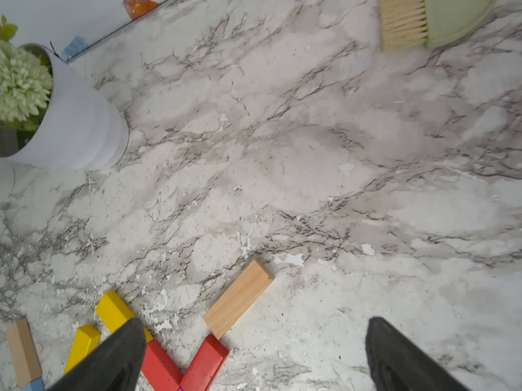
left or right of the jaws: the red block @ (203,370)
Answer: left
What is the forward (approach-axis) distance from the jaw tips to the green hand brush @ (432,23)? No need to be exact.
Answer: 9 in
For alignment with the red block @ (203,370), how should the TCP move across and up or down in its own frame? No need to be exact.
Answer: 2 in to the left / 7 in down
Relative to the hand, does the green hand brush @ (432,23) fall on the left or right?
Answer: right
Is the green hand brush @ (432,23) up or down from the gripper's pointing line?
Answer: up
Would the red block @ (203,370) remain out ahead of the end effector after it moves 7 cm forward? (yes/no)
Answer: yes
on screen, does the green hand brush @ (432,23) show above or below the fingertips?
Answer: above
